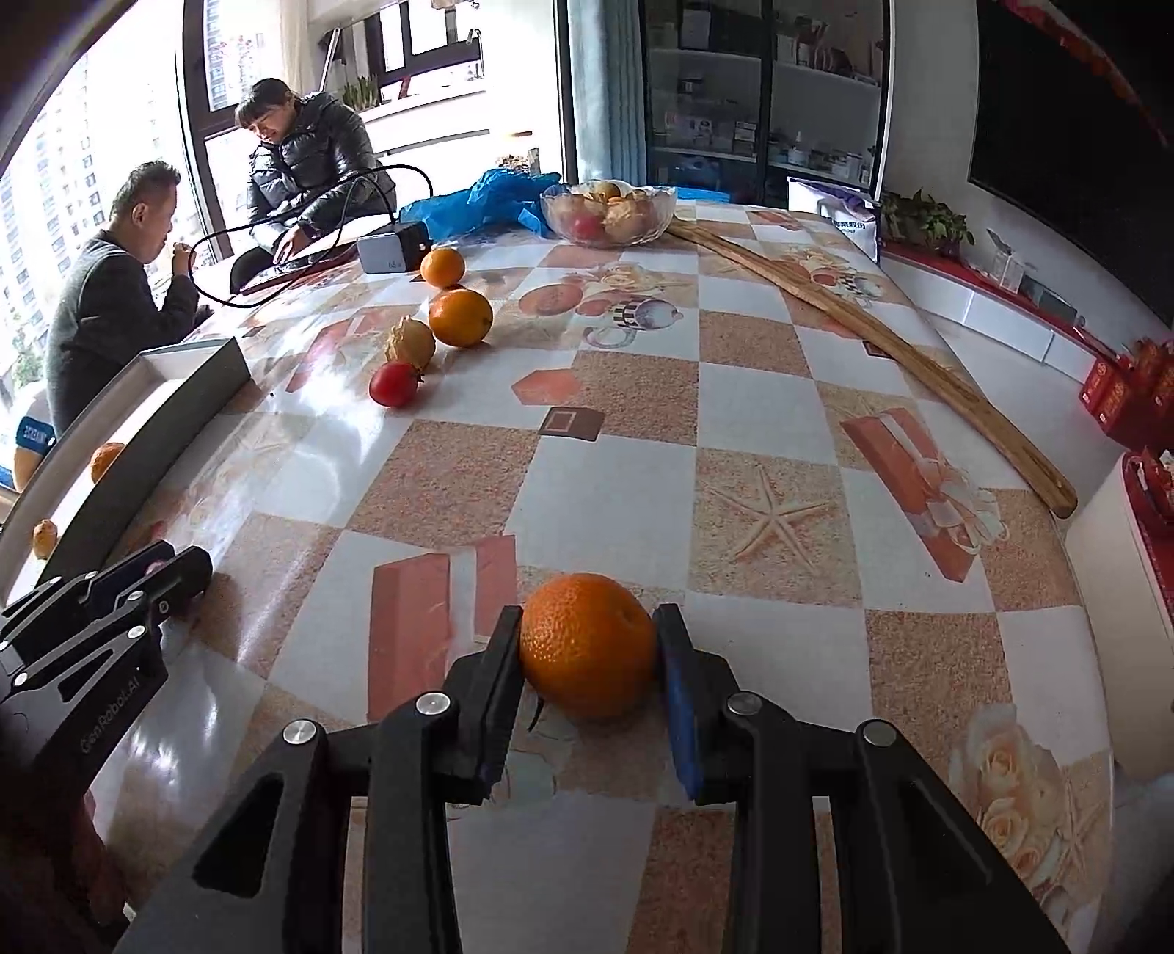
Which would a tape measure from the camera show a bigger reading for, the peeled fruit @ (x=409, y=343) or the orange @ (x=588, y=637)? -> the peeled fruit
Coming at the orange @ (x=588, y=637) from the side opposite the peeled fruit @ (x=409, y=343): is that the left or right in the camera image? -> right
In standard pixel coordinates, does the orange @ (x=588, y=637) have a smaller x-coordinate than the peeled fruit @ (x=409, y=343)? -> no
If detections are sorted by top-left-origin y in ascending order, which comes first, the peeled fruit @ (x=409, y=343) or the orange @ (x=588, y=637)? -> the peeled fruit
